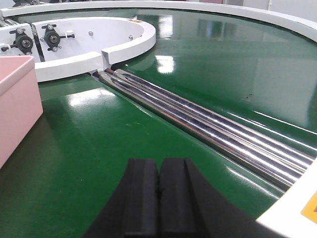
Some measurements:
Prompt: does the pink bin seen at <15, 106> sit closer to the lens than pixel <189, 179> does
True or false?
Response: False.

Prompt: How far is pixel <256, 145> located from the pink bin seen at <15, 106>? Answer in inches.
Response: 13.8 in.

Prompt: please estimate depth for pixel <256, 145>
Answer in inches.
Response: 14.1 in.

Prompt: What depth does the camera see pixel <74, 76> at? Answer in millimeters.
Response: 590 mm.

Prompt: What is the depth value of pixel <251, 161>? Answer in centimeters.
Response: 33.5 cm.

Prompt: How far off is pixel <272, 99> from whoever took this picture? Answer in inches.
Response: 18.8 in.

